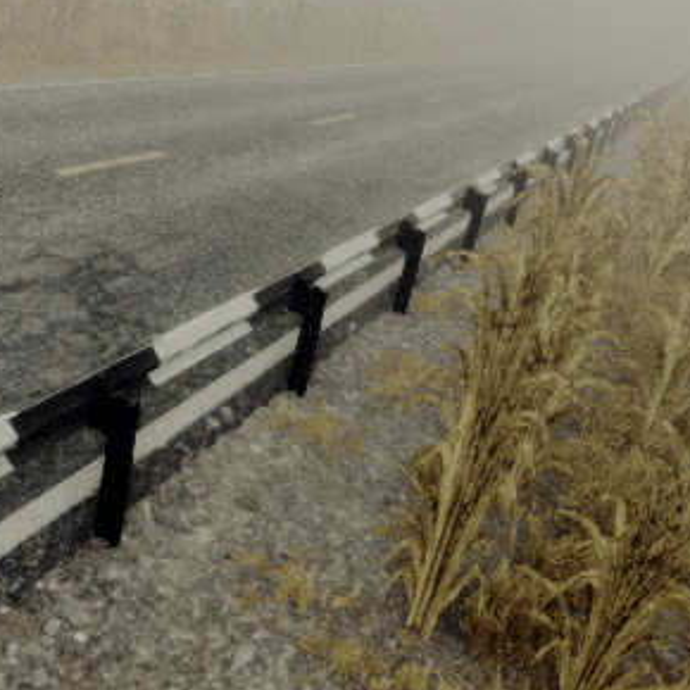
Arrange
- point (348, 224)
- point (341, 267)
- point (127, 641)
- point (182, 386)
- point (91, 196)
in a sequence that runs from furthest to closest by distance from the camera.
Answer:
point (348, 224) > point (91, 196) > point (341, 267) > point (182, 386) > point (127, 641)

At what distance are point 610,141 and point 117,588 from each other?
18.1 metres

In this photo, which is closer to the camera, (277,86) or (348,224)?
(348,224)

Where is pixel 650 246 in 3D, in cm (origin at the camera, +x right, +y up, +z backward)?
(333, 113, -834)

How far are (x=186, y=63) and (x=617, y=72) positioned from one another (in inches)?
1195

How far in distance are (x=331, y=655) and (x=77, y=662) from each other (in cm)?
118

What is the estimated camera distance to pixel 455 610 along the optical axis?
14.8 feet

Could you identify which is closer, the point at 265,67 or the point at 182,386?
the point at 182,386

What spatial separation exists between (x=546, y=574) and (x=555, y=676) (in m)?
0.62

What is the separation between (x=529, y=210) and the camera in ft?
38.0

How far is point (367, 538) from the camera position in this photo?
4809 mm

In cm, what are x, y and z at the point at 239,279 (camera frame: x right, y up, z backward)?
(-98, 65, -699)

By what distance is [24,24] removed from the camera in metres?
14.5

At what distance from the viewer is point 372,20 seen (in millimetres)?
26619

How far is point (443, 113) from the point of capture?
16809mm

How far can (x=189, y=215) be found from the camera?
7966 millimetres

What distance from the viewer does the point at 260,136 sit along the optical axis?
11.4 meters

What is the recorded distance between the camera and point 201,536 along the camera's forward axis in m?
4.49

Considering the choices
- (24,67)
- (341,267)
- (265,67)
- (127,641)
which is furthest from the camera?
(265,67)

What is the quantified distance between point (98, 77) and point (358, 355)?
33.6 feet

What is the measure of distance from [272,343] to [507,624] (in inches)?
111

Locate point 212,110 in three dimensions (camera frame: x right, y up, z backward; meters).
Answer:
(-2.24, 4.00, -12.33)
